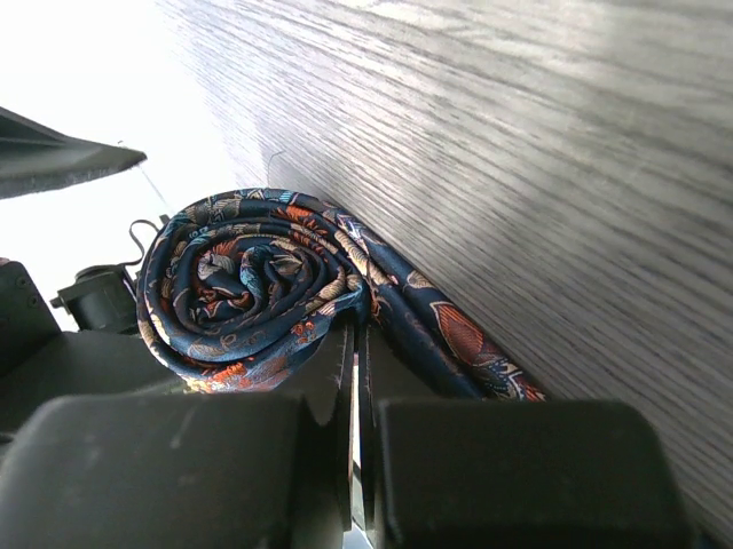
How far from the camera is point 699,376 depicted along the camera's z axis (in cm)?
6.3

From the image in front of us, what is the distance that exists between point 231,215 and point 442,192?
0.262 ft

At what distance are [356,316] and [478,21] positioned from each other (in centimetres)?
8.2

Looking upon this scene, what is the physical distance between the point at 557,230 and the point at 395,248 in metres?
0.053

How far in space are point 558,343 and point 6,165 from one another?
0.473 feet

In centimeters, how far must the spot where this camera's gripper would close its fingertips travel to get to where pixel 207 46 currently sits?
12.0

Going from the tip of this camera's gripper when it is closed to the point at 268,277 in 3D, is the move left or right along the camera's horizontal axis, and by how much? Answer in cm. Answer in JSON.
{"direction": "left", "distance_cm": 2.7}

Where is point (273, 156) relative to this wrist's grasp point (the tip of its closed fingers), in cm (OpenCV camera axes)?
(-3.2, -6.1, 1.4)

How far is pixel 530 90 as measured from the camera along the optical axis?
65mm

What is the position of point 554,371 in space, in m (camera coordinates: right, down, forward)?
(0.037, 0.019, 0.089)

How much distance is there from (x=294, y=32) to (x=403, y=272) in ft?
0.217

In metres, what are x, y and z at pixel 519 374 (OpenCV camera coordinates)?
(0.032, 0.022, 0.096)

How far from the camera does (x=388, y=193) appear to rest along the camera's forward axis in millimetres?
110

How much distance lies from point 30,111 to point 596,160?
0.767 metres

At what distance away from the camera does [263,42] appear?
12.8 centimetres

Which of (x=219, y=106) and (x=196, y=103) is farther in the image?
(x=196, y=103)

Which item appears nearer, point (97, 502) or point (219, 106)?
point (97, 502)

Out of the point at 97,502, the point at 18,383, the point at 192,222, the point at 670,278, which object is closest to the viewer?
the point at 97,502

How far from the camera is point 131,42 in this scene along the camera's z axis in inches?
11.10

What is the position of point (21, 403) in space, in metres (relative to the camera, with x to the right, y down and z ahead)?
(-0.128, 0.048, 0.164)

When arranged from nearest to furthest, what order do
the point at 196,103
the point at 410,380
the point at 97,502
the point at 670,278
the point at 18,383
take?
the point at 97,502 → the point at 670,278 → the point at 410,380 → the point at 18,383 → the point at 196,103

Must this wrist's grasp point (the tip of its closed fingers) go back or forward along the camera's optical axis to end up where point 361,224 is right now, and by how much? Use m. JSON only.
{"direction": "back", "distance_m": 0.021}

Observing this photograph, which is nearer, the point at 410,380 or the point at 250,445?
the point at 250,445

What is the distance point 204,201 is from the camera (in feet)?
0.479

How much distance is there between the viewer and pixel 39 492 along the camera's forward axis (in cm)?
3.0

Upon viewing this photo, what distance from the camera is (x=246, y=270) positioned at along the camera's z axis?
13.2 cm

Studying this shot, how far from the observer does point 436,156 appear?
0.089 meters
